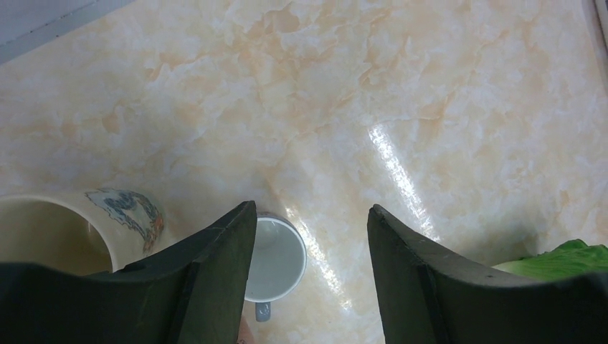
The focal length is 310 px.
- If the photo is flipped horizontally, on which side of the cream seahorse mug located at (83, 232) would the small white cup located at (277, 268) appear: right or left?
= left
- If air were blown at the cream seahorse mug located at (83, 232) from the photo's middle outward, which way would the cream seahorse mug located at (83, 232) be pushed, right or left?
= left
